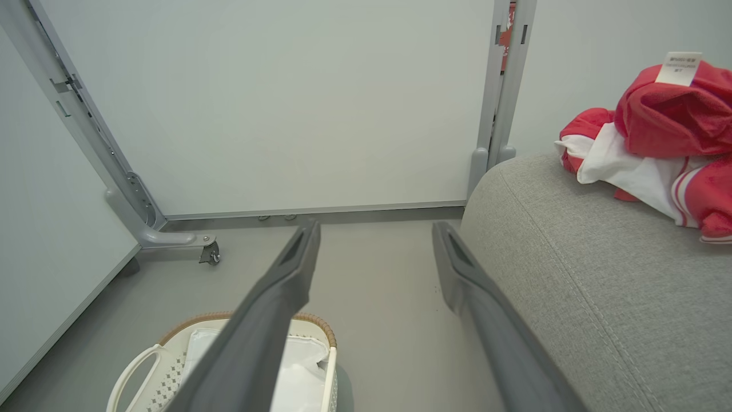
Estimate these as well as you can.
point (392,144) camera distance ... 730 millimetres
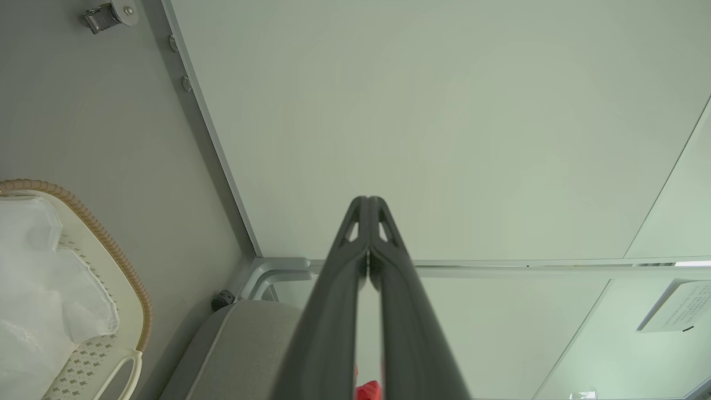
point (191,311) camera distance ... 743 millimetres
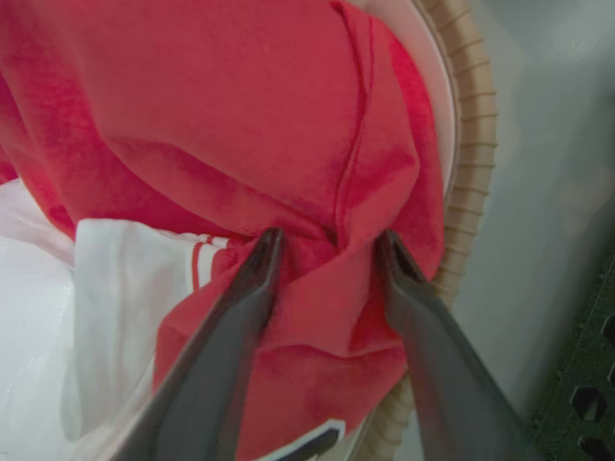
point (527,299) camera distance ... 281 millimetres
